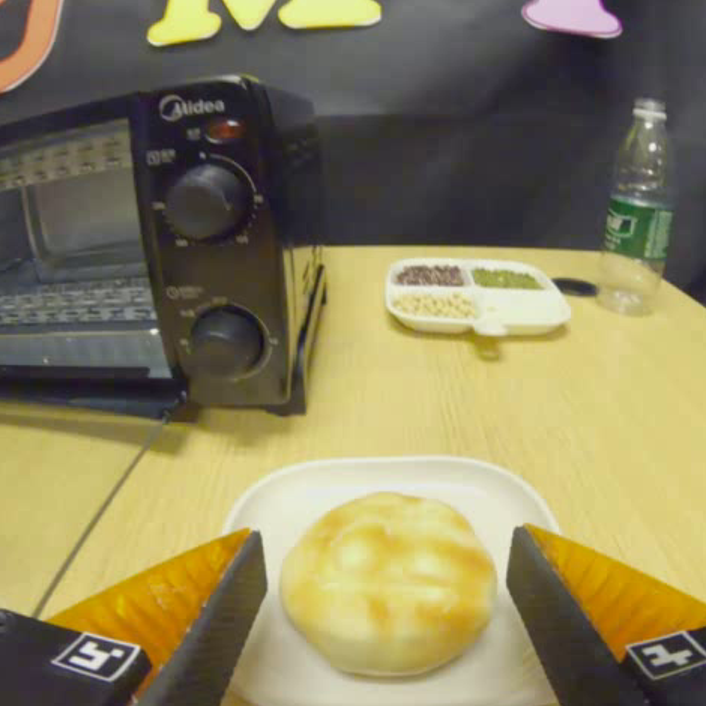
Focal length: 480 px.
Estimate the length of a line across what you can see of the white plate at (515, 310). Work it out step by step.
Physical size: about 16.1 cm
Edge pixels: (385, 292), (566, 301)
Apparent size = sqrt((566 - 385)^2 + (301 - 292)^2) = 181 px
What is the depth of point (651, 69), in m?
0.565
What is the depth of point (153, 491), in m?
0.217
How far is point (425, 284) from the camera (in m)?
0.437
